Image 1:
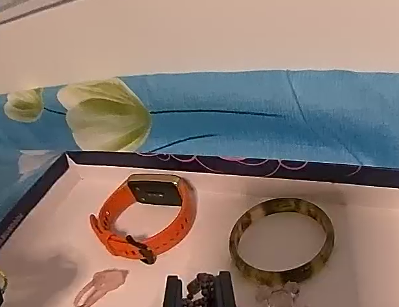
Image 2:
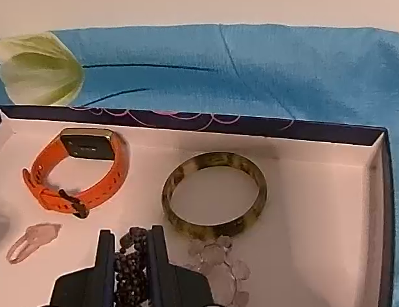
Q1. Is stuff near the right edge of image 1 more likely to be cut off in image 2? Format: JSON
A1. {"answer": "no"}

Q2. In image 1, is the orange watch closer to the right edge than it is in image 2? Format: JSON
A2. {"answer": "yes"}

